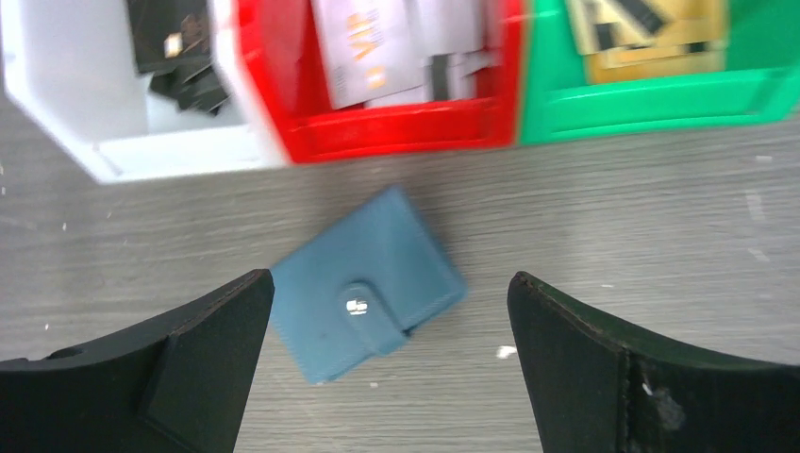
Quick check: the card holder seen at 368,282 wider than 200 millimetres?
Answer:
no
